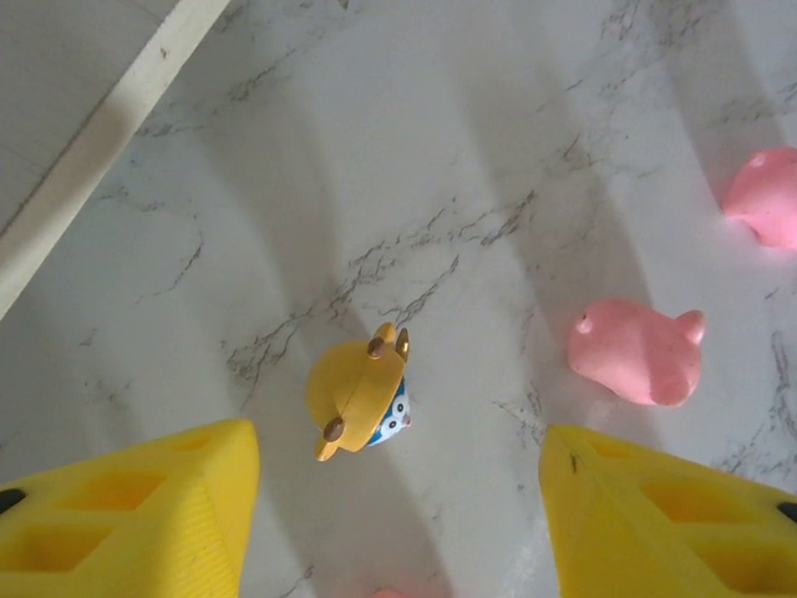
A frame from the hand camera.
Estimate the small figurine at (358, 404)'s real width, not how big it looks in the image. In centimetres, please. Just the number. 2.6
